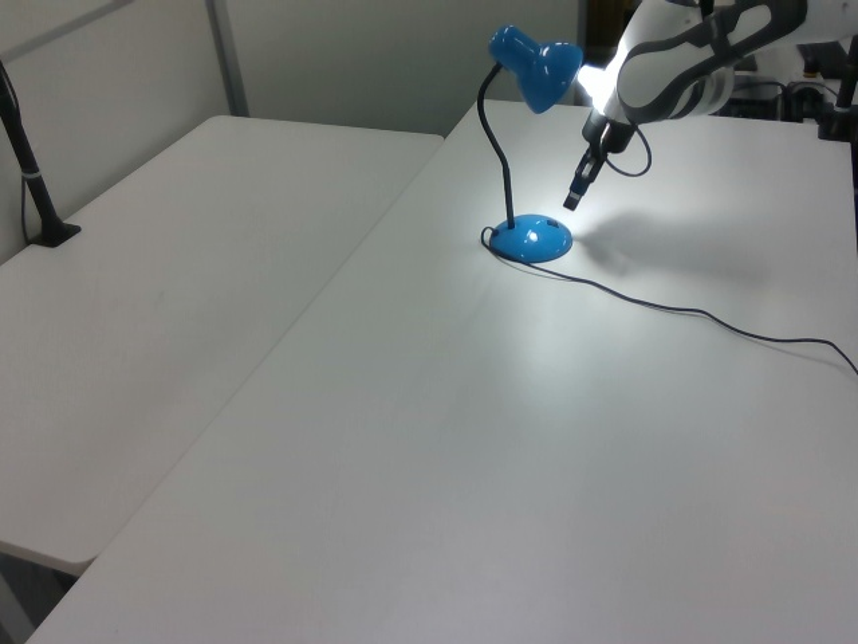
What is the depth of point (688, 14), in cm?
110.8
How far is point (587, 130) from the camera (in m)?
1.25
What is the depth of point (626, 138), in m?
1.24
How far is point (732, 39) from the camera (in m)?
0.97
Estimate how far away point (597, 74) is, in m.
1.23
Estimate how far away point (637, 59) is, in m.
1.06
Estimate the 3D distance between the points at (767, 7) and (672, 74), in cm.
13.1
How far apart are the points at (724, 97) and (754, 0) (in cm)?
18.3
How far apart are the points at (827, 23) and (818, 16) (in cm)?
1.5
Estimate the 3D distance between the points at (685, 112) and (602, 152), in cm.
17.8
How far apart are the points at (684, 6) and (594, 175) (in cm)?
28.5
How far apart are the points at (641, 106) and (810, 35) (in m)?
0.21
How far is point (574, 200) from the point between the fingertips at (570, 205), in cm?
2.4
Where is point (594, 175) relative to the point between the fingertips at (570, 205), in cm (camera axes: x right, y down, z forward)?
2.7, -4.0, -6.4
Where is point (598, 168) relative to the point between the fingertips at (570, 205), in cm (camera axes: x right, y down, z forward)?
3.2, -4.9, -7.4
